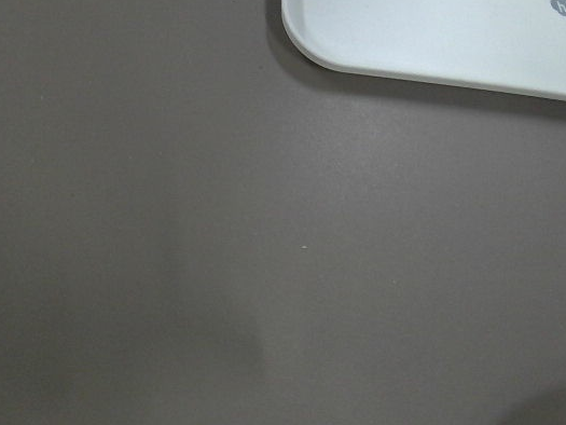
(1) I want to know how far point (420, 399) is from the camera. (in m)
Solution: The depth is 0.239 meters.
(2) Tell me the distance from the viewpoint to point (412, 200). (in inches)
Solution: The depth is 10.6 inches.
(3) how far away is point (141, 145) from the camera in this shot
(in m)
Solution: It's roughly 0.244 meters from the lens.
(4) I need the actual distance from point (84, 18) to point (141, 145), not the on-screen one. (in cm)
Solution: approx 7.5 centimeters
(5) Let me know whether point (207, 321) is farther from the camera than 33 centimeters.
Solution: no
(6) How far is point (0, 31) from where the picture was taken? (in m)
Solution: Around 0.244 meters.
